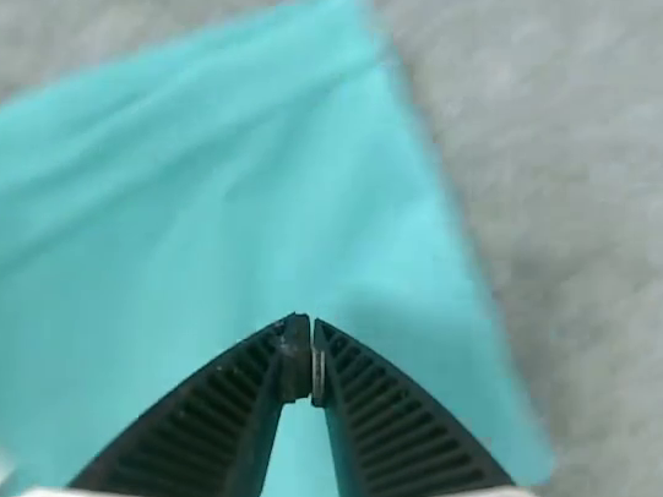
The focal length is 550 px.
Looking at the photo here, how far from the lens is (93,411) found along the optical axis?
0.171m

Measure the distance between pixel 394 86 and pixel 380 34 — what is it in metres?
0.016

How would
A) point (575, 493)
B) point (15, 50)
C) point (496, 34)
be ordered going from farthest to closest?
1. point (575, 493)
2. point (496, 34)
3. point (15, 50)

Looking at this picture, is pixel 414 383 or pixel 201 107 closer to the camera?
pixel 414 383

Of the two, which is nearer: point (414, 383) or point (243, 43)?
point (414, 383)

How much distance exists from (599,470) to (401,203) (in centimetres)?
12.5

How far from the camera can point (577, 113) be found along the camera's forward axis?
183 millimetres

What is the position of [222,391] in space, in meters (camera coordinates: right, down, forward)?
(-0.020, 0.027, 0.104)

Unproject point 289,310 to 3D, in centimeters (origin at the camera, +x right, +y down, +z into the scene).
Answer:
(-1.3, 2.0, 17.5)

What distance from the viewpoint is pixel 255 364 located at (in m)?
0.114

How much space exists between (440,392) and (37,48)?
0.161 metres

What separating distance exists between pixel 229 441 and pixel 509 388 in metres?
0.128

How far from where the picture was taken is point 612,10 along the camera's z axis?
181 mm

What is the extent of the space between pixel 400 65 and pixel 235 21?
0.051 m

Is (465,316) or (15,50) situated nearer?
(15,50)

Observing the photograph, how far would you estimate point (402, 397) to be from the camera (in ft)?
0.336

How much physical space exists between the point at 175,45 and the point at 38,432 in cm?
12.2

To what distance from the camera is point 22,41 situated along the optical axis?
15.4 centimetres

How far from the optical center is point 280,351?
0.383ft

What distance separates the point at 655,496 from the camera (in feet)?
0.678

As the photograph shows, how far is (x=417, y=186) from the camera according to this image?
17.6cm

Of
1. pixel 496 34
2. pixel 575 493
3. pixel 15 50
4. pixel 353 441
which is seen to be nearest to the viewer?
pixel 353 441

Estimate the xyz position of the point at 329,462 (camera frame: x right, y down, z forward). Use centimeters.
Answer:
(-0.1, 7.1, 18.4)
